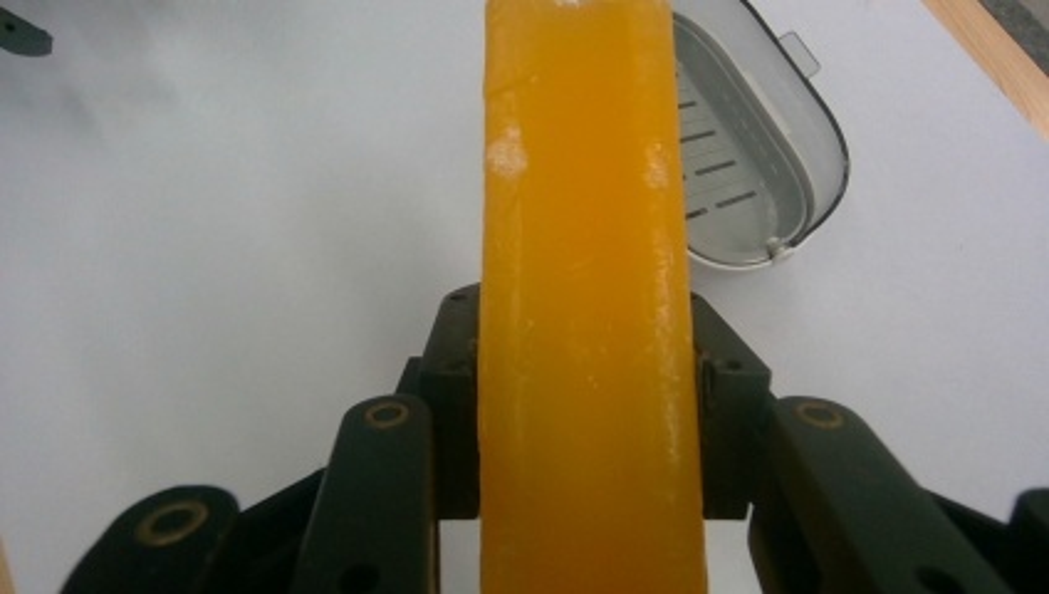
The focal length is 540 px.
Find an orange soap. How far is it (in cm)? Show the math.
Position in the image: (592, 506)
Edge pixels: (484, 299), (687, 294)
Size in the image = √((687 − 484)² + (299 − 294)²) = 203 px
Physical size ≈ 2.9 cm
Distance from the camera = focal length × physical size / size in the image = 540 × 2.9 / 203 = 7.7 cm
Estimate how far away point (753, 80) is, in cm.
22.6
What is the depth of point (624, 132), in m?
0.080
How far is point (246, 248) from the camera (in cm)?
23.5
